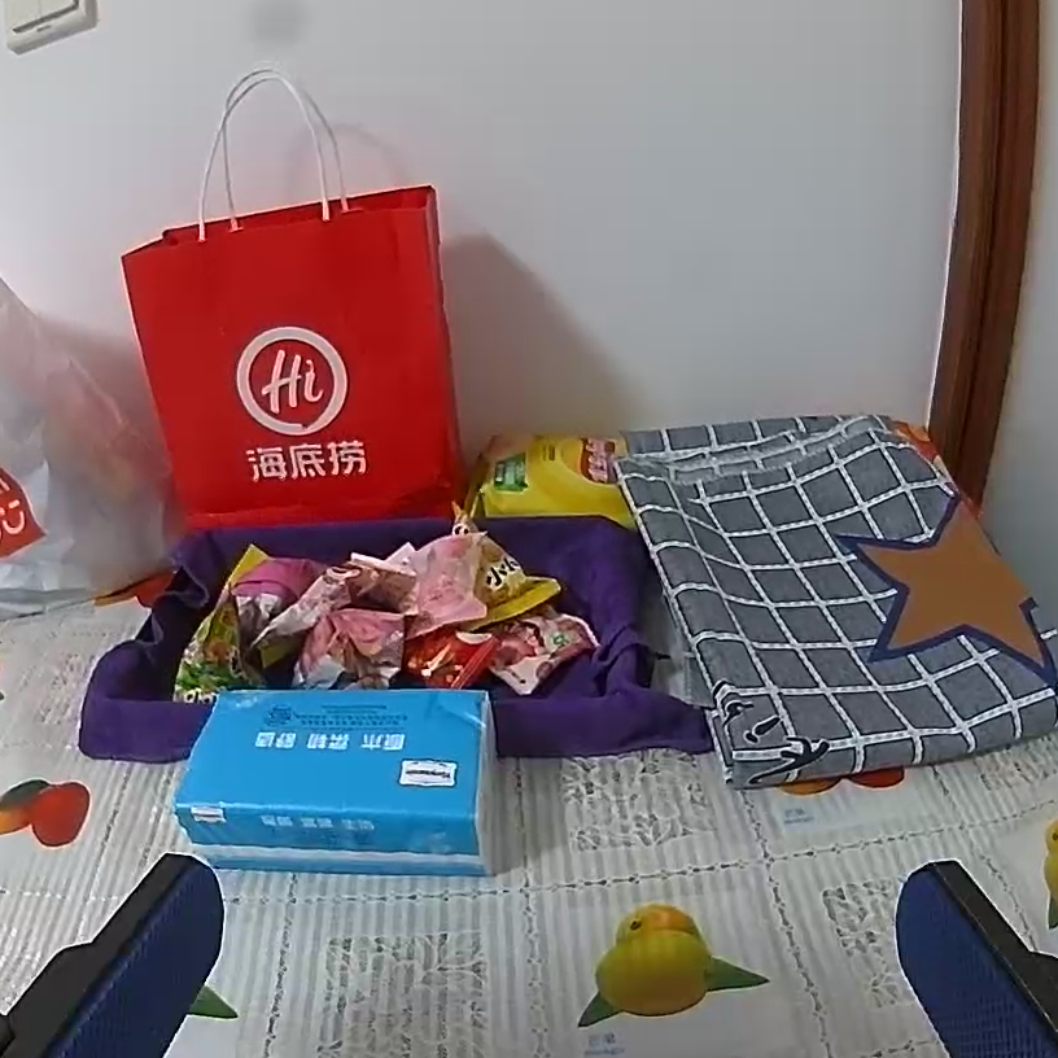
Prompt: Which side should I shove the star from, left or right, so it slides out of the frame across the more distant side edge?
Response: right

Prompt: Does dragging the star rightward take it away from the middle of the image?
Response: yes

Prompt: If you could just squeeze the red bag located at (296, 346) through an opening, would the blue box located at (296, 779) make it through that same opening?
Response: yes

